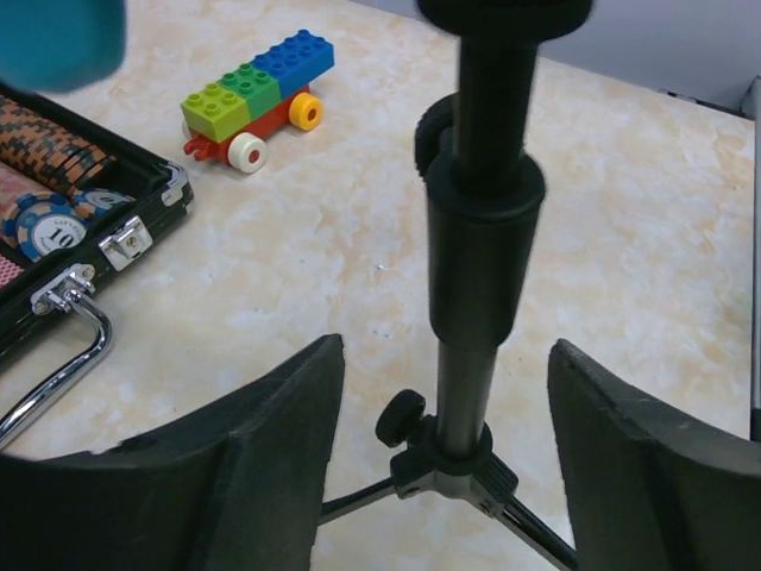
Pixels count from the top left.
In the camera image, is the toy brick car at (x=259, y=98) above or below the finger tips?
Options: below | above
above
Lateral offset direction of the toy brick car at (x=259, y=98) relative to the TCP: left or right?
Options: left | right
left
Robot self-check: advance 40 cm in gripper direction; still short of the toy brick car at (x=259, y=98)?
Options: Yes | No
No
